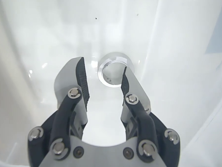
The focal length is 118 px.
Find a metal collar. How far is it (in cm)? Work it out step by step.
Pixel: (114, 57)
Edge pixels: (101, 82), (127, 55)
Apparent span = √((127 − 101)² + (82 − 55)²) = 37 px
True span ≈ 5.0 cm
Distance from the camera = focal length × true span / apparent span = 118 × 5.0 / 37 = 15.9 cm
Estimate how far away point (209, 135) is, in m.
1.698
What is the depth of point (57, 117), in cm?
7.5
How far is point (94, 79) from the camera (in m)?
0.176
